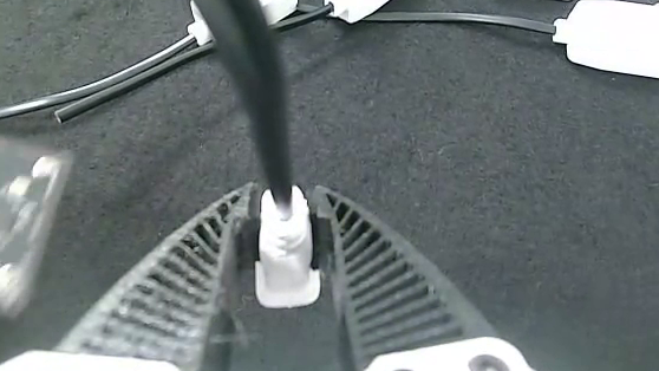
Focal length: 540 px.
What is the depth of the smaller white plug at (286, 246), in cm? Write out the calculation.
Physical size ≈ 1.2 cm
Endpoints: (258, 246), (312, 246)
Size in the image = 312 - 258 = 54 px
Distance from the camera = focal length * physical size / size in the image = 540 * 1.2 / 54 = 12.0 cm
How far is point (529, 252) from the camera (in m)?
0.212
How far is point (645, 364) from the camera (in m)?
0.191
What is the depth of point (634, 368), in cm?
19.1
